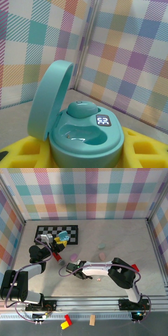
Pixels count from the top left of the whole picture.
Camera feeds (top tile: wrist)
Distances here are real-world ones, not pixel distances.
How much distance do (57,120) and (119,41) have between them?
811mm

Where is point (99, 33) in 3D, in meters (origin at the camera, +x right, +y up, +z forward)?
(0.096, 0.317, 0.864)

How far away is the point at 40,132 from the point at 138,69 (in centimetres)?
79.7

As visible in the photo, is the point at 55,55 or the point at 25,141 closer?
the point at 25,141

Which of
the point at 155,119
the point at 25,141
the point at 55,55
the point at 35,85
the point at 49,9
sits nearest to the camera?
the point at 25,141

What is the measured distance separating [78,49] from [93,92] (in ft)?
0.977

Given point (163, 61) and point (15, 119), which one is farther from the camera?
point (163, 61)

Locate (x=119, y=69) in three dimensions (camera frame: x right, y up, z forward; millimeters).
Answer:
(218, 86, 832)

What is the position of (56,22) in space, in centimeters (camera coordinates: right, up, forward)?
(-12.7, 28.5, 63.7)

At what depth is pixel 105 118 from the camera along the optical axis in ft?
0.274

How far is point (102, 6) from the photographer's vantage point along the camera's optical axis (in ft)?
2.729

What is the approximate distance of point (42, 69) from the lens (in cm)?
66.6

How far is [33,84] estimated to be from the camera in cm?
64.8

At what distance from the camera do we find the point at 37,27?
22.00 inches

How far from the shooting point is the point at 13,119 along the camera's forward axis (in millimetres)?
484

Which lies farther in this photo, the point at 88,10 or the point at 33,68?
the point at 88,10

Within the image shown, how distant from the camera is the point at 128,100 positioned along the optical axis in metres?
0.827

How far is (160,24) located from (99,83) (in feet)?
1.539

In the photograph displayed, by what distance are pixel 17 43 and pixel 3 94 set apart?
0.203 m

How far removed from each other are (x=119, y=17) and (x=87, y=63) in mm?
338

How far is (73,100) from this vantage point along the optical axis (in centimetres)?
76.3

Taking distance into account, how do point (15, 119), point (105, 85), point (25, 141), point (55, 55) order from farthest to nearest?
point (105, 85), point (55, 55), point (15, 119), point (25, 141)

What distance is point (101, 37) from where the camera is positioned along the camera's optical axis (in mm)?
860
